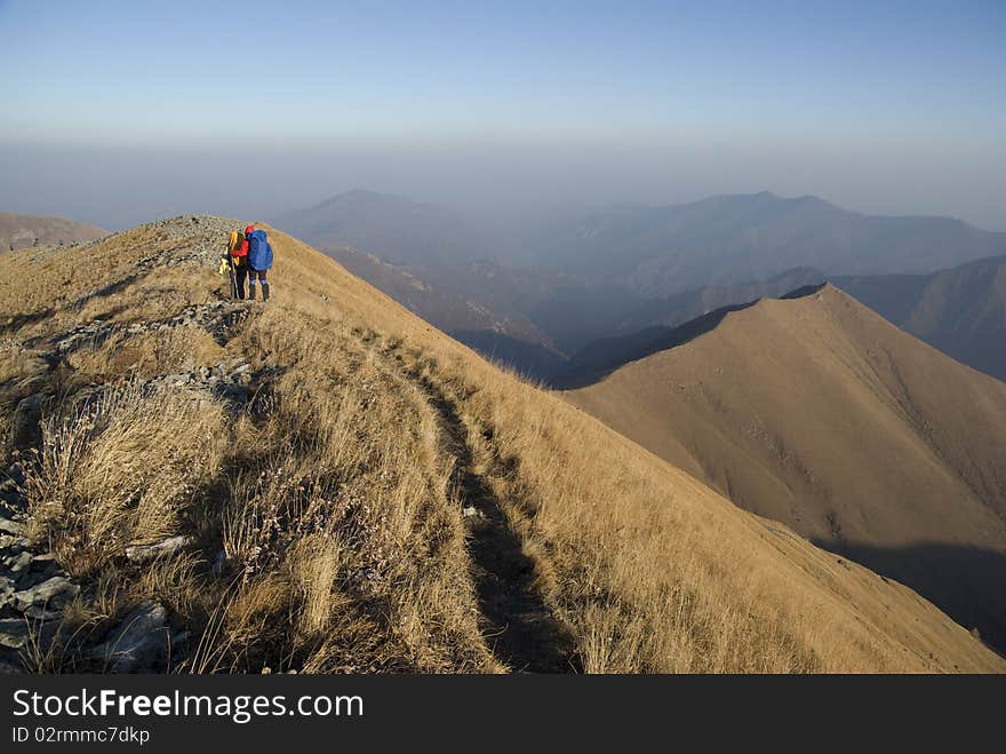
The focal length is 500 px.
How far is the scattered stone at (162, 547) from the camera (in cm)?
294.7
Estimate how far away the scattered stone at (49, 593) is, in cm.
254.9
